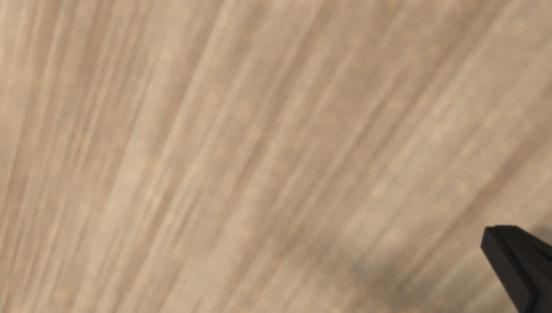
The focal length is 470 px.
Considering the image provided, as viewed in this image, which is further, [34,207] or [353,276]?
[34,207]

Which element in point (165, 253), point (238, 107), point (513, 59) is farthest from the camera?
point (165, 253)

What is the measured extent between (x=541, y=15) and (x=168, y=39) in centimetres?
7.8

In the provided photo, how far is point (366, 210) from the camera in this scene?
0.107 metres

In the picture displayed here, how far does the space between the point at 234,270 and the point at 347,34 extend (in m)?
0.069

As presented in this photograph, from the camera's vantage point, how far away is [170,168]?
0.123 meters

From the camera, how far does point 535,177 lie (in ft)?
0.303

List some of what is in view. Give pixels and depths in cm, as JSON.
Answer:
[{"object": "tray", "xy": [269, 153], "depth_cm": 11.1}]

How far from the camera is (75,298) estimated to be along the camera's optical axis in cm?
15.5

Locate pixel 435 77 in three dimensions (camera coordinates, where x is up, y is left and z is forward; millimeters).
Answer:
(16, -32, 93)

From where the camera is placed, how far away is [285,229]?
0.383 ft

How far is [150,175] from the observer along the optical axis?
126mm

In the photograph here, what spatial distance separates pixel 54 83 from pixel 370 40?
0.086m

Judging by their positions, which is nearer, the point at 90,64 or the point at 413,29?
the point at 413,29

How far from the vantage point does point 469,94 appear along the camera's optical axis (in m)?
0.092

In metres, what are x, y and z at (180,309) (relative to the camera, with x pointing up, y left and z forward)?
(-0.046, 0.028, 0.139)

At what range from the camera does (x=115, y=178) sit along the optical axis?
131 mm

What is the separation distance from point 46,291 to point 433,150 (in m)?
0.135
